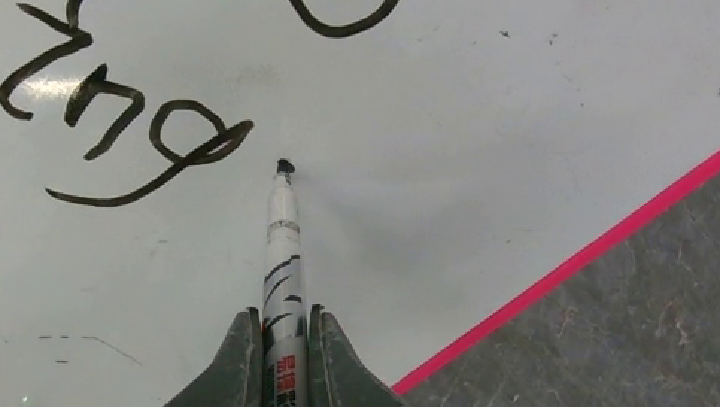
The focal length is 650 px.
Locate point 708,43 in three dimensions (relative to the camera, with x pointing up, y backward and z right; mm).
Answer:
(39, -170, 85)

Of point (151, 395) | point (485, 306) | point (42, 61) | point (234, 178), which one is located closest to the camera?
point (42, 61)

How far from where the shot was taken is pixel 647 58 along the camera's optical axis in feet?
0.56

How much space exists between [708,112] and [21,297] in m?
0.22

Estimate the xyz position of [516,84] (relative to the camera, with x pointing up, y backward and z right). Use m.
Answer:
(0.030, -0.174, 0.040)

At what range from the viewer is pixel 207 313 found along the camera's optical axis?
0.718 feet

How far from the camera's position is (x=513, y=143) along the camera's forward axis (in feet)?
0.60

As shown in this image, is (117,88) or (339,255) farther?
(339,255)

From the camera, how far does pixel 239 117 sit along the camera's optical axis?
0.575ft

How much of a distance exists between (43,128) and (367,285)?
110mm

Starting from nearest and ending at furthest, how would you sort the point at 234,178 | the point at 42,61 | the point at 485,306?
the point at 42,61 < the point at 234,178 < the point at 485,306

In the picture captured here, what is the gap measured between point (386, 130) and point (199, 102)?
5.1 centimetres

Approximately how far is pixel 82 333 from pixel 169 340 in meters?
0.03

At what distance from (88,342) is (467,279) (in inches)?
5.41

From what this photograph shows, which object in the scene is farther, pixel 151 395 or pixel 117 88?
pixel 151 395

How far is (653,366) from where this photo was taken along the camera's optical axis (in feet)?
1.50

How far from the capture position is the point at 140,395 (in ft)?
0.80

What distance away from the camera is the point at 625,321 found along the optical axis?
1.455 ft

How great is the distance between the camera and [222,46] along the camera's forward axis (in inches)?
6.43

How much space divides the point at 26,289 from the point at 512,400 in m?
0.30

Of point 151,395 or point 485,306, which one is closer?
point 485,306

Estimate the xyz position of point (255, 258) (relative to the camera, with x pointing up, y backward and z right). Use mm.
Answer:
(-18, -205, -34)

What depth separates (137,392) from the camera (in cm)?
24.3
